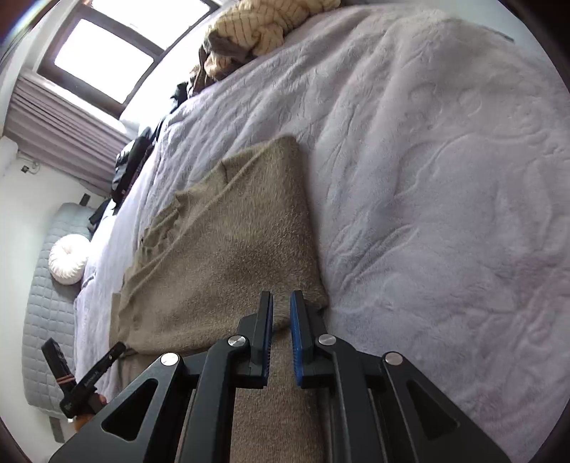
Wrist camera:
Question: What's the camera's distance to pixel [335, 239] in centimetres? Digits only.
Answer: 12.6

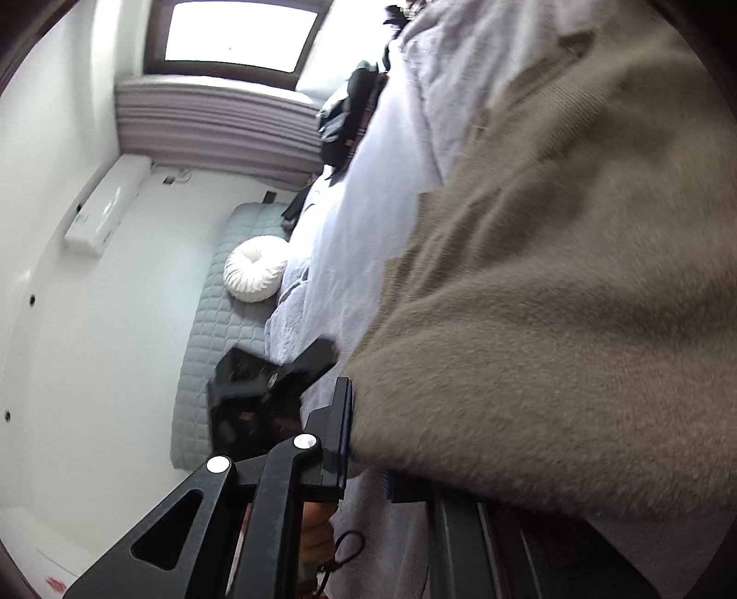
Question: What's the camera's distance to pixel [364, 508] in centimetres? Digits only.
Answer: 24.4

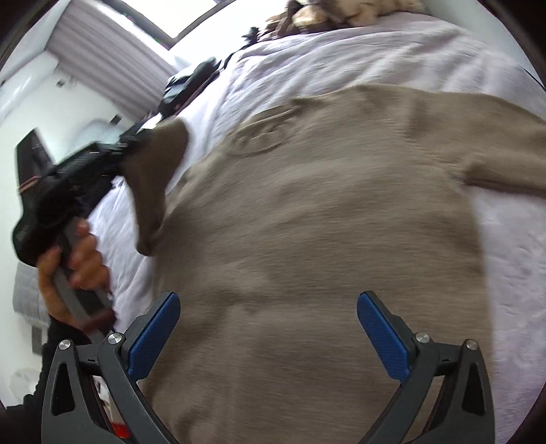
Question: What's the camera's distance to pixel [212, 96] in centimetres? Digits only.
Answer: 52.9

